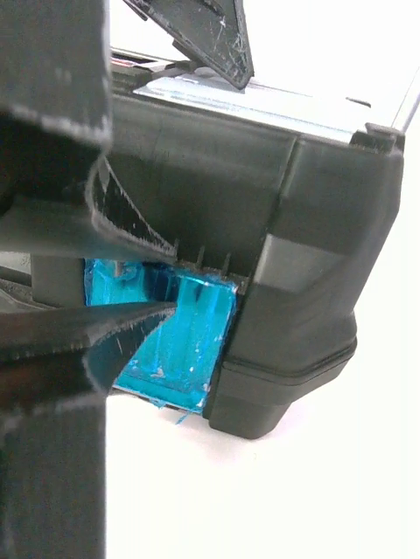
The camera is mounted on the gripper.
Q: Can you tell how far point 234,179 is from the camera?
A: 14.4 centimeters
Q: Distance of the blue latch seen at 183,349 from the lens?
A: 17.4 centimeters
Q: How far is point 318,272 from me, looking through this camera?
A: 15.1 centimeters
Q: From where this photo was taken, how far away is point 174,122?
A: 14.1 centimeters
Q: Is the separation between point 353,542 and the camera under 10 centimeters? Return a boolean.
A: false
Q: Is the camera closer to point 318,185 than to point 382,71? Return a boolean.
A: true
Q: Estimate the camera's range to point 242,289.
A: 16.4 centimeters
